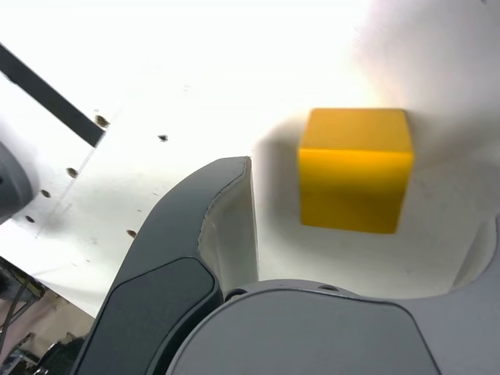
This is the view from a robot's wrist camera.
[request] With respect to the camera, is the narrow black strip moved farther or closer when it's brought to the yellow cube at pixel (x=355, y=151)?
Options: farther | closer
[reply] closer
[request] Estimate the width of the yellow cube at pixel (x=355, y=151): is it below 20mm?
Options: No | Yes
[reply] No
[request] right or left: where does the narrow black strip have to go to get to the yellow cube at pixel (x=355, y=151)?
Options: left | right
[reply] right
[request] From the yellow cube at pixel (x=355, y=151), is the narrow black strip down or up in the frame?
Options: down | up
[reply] up
